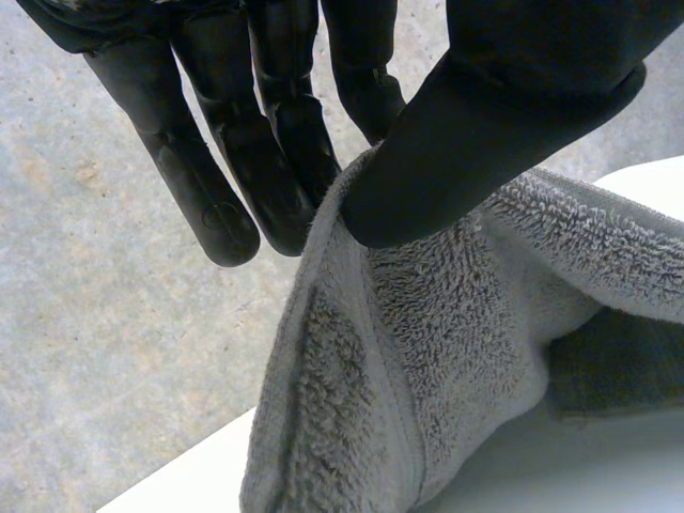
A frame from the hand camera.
camera to pixel [20, 490] distance pls
Report lengths in millimetres. A rough figure will do.
540 millimetres
Which sits in front relative to the camera, pixel [153, 371] or pixel [214, 229]?
pixel [214, 229]
Identify whichever of pixel [168, 276] and pixel [403, 75] lies farther from the camera.
pixel [403, 75]
From the camera, how far is pixel [250, 410] (millimetres)? A rough figure will do.
635 millimetres
How far is pixel [181, 158] from me, looking through this camera (millimetres)? A rough figure will do.
124 millimetres
Let me check the distance from pixel [181, 158] to pixel [403, 75]. Report lengths in millimetres. A rough figure will do.
687 millimetres
